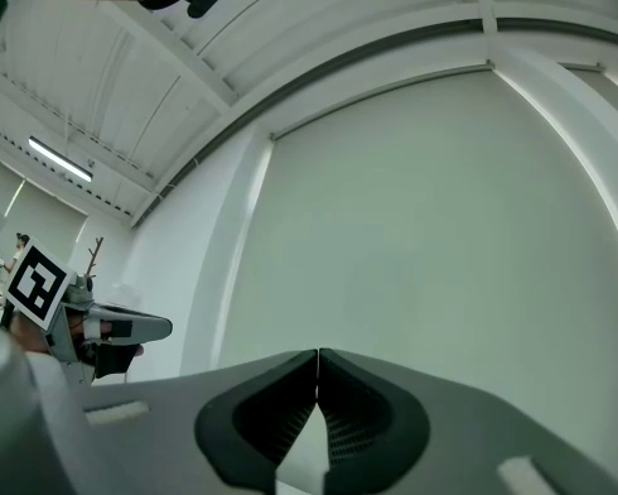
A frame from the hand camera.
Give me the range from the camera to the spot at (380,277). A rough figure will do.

561 millimetres

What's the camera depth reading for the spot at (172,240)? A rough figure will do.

1336 millimetres

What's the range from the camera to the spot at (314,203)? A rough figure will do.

868 millimetres

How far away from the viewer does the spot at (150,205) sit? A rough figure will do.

2791 millimetres

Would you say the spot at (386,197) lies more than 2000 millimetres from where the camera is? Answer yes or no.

no

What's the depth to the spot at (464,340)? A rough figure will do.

361 millimetres

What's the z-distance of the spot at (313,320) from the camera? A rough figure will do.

617 millimetres

